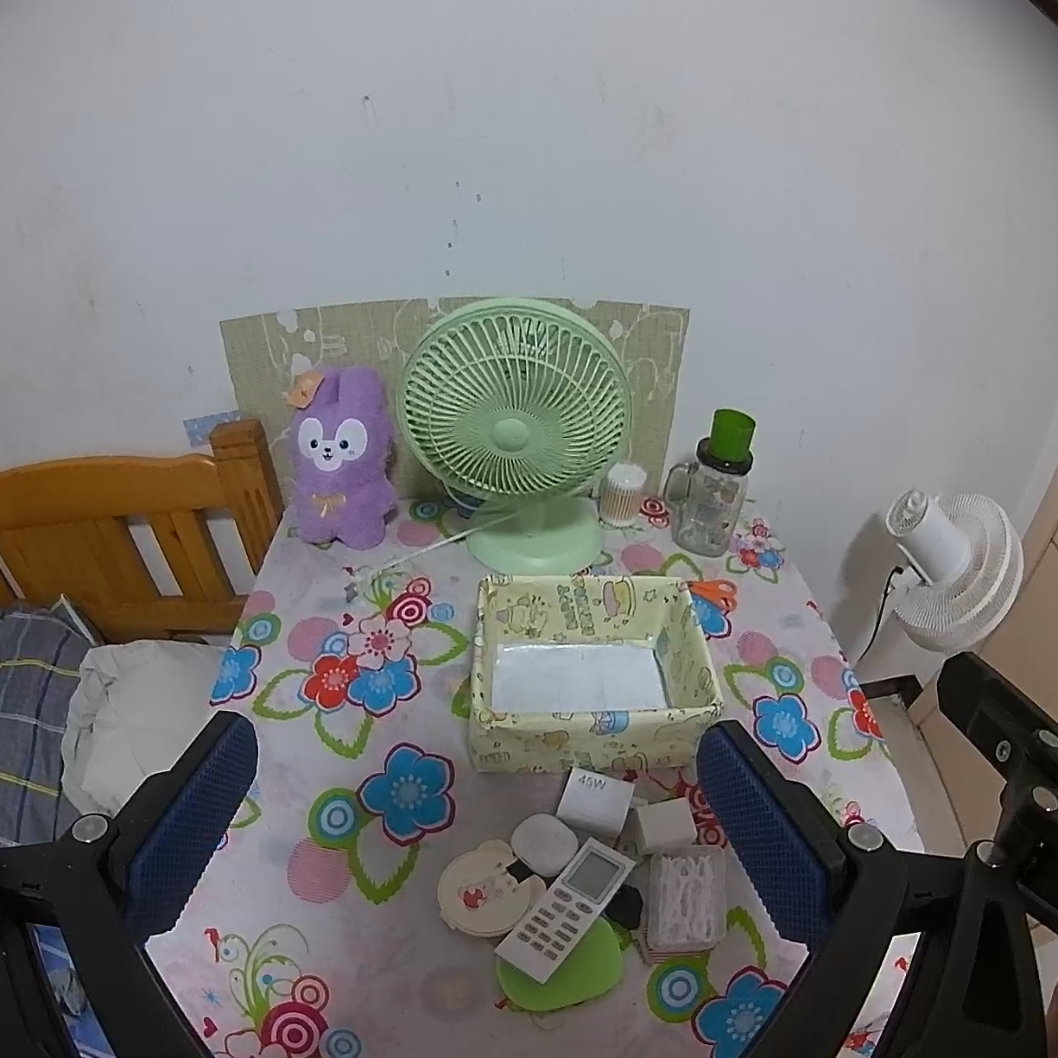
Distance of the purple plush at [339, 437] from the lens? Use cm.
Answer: Close to 60.5 cm.
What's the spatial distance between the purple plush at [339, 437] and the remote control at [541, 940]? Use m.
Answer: Best guess: 0.552 m.
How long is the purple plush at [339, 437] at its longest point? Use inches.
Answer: Roughly 8.6 in.
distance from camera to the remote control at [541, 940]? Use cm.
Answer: Roughly 30.1 cm.
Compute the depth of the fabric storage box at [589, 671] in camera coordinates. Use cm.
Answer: 50.6 cm from the camera.
